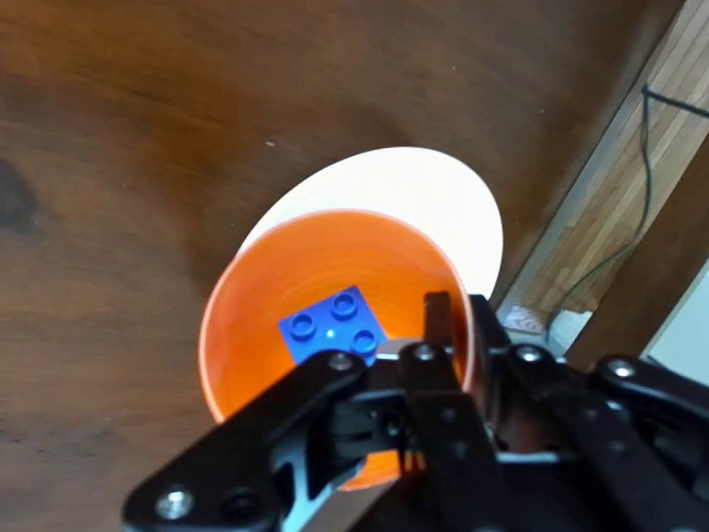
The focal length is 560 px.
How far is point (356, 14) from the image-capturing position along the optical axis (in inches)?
8.38

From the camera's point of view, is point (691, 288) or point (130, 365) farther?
point (691, 288)

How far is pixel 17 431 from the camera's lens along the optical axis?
0.24 metres

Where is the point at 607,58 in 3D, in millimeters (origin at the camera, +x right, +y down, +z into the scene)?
(125, -103, 277)

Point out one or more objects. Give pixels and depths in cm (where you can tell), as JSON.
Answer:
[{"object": "orange cup", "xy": [272, 294]}, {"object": "bowl", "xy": [307, 278]}, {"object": "blue block", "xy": [332, 320], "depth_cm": 18.2}]

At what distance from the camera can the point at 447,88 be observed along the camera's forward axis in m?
0.25

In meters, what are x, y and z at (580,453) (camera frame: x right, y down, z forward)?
(0.036, 0.030, 0.089)

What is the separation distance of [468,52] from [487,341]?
0.15 meters

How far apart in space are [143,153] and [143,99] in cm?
1.9

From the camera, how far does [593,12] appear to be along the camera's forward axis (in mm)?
260

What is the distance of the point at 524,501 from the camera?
86 mm

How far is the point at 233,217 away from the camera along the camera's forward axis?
0.764ft

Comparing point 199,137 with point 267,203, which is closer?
point 199,137

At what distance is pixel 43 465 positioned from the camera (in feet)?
0.83

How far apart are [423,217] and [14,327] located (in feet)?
0.56

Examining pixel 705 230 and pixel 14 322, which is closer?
pixel 14 322

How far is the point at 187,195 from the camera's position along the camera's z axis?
0.22 meters

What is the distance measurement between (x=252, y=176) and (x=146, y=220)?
0.04 m
